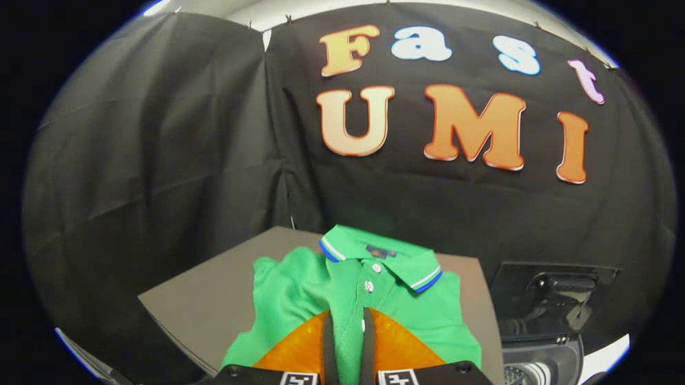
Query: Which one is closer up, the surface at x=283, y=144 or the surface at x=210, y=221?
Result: surface at x=210, y=221
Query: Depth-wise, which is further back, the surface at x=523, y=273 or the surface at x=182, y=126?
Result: surface at x=523, y=273
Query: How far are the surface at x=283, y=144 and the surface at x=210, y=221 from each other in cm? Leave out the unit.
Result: 46.9
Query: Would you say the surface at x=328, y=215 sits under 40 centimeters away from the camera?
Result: No.
